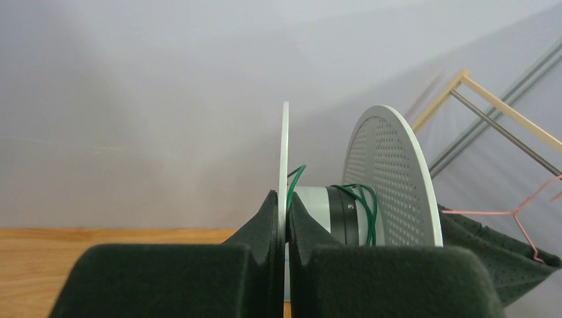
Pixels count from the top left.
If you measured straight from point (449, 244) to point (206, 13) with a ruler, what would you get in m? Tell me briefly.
Measured in 3D, the distance from point (449, 244) to point (206, 13) is 0.590 m.
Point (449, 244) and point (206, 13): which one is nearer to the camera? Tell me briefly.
Looking at point (449, 244) and point (206, 13), what sits nearer the lens is point (206, 13).
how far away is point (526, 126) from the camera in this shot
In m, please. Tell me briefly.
Point (526, 126) is at a depth of 0.506 m.
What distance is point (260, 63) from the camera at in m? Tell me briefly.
From the lens, point (260, 63) is about 0.472 m away.
